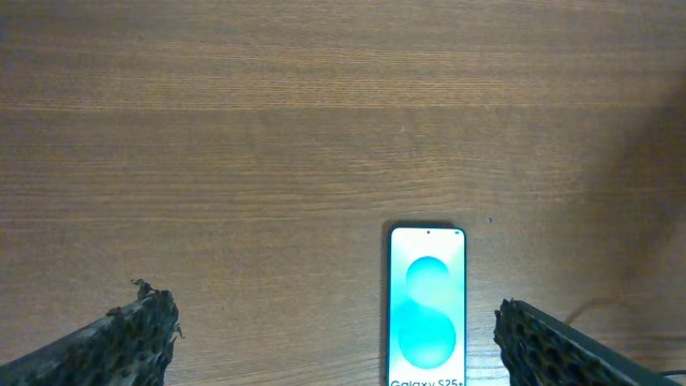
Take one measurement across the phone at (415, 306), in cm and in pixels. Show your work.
Physical span ≈ 7.5 cm
Endpoints: (388, 306), (465, 306)
Span in the image = 465 - 388 = 77 px
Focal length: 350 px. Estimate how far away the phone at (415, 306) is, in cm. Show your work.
Depth = focal length × physical span / span in the image = 350 × 7.5 / 77 = 34.1 cm
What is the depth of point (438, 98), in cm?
35.9
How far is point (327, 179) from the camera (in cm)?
33.5
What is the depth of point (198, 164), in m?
0.321
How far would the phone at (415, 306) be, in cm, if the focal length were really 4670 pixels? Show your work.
Depth = focal length × physical span / span in the image = 4670 × 7.5 / 77 = 454.9 cm
